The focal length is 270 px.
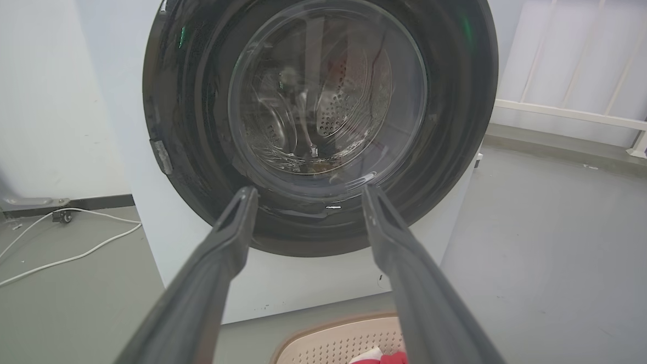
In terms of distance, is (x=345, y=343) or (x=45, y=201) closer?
(x=345, y=343)

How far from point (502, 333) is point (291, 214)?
1.810 feet

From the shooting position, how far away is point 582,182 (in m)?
1.22

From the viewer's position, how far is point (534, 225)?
3.131 feet

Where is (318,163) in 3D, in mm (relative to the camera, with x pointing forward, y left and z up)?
(511, 8, 36)

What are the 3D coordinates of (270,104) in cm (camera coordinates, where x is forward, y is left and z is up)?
(43.4, 8.5, 12.6)

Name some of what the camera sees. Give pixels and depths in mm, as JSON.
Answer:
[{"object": "white railing", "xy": [569, 111], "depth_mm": 1397}]

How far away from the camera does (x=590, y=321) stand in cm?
62.8

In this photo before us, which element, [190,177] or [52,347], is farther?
[52,347]

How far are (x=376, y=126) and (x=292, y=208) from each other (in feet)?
0.70

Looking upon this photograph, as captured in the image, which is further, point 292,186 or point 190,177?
point 292,186

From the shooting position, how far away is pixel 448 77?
1.334 feet

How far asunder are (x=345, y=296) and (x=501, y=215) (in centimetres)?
72.1

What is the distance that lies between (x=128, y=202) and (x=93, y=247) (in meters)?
0.24

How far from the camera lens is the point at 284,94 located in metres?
0.43

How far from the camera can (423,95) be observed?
16.81 inches

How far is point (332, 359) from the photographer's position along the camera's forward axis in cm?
49.9

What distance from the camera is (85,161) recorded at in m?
0.93
